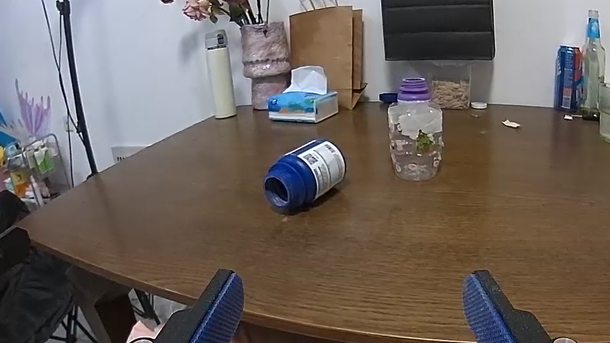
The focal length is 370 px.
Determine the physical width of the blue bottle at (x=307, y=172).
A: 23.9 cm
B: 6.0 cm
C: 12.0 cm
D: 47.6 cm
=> B
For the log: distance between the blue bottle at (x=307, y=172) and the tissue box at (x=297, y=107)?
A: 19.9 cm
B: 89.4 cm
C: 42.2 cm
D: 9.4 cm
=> C
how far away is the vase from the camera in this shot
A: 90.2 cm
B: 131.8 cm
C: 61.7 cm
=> A
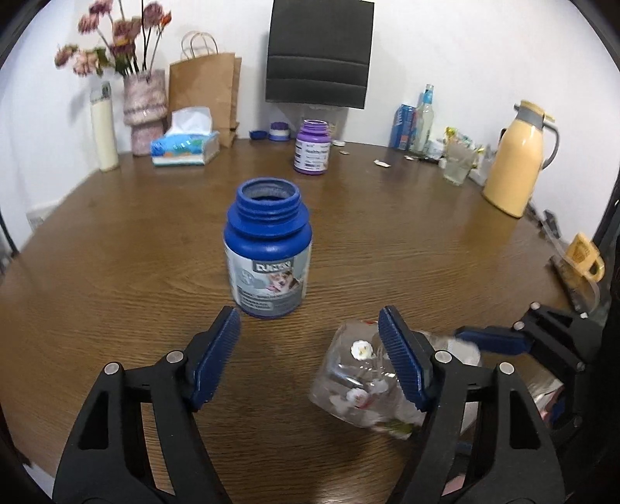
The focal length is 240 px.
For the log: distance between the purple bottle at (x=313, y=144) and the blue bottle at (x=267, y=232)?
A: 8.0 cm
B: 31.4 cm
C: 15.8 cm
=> B
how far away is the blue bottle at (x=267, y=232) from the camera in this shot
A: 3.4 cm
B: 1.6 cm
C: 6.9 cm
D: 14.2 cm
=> D
